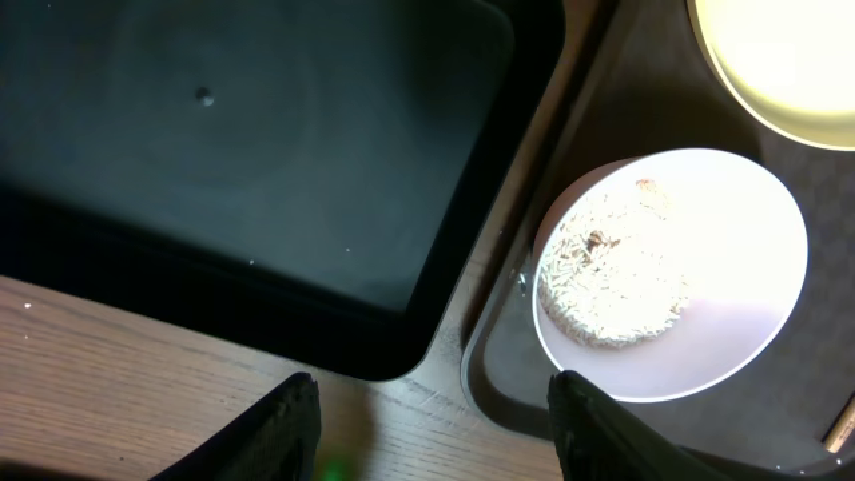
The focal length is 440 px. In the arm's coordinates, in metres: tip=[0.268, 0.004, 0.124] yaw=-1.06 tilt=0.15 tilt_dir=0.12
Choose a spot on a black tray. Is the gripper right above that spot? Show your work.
Black tray: pixel (265, 215)
Spot straight below the gripper: (413, 226)
Offset right in the image ≈ -0.075 m
Offset up in the image ≈ 0.005 m
Image right, in the arm's axes = (cos(yaw), sin(yaw)) = (cos(-1.06), sin(-1.06)) = (0.489, -0.872)
Image up, in the arm's axes = (-sin(yaw), cos(yaw)) = (0.872, 0.489)
Move = offset right × image right + offset up × image up = -0.075 × (0.489, -0.872) + 0.005 × (0.872, 0.489) = (-0.032, 0.068) m
Target = tip + move = (0.268, 0.004) + (-0.032, 0.068) = (0.236, 0.072) m
Length of the move = √((-0.032)² + 0.068²) = 0.075 m
Lined up (within 0.02 m)? 0.075 ≥ 0.02, so no
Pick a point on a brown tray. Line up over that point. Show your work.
Brown tray: pixel (655, 106)
Spot straight below the gripper: (413, 226)
Offset right in the image ≈ 0.116 m
Offset up in the image ≈ 0.060 m
Image right, in the arm's axes = (cos(yaw), sin(yaw)) = (cos(-1.06), sin(-1.06)) = (0.489, -0.872)
Image up, in the arm's axes = (-sin(yaw), cos(yaw)) = (0.872, 0.489)
Move = offset right × image right + offset up × image up = 0.116 × (0.489, -0.872) + 0.060 × (0.872, 0.489) = (0.109, -0.072) m
Target = tip + move = (0.268, 0.004) + (0.109, -0.072) = (0.377, -0.068) m
Length of the move = √(0.109² + (-0.072)²) = 0.131 m
Lined up before moving (within 0.02 m)? 0.131 ≥ 0.02, so no
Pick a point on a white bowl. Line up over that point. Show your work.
White bowl: pixel (740, 219)
Spot straight below the gripper: (413, 226)
Offset right in the image ≈ 0.155 m
Offset up in the image ≈ 0.009 m
Image right, in the arm's axes = (cos(yaw), sin(yaw)) = (cos(-1.06), sin(-1.06)) = (0.489, -0.872)
Image up, in the arm's axes = (-sin(yaw), cos(yaw)) = (0.872, 0.489)
Move = offset right × image right + offset up × image up = 0.155 × (0.489, -0.872) + 0.009 × (0.872, 0.489) = (0.084, -0.131) m
Target = tip + move = (0.268, 0.004) + (0.084, -0.131) = (0.352, -0.127) m
Length of the move = √(0.084² + (-0.131)²) = 0.156 m
Lined up before moving (within 0.02 m)? 0.156 ≥ 0.02, so no
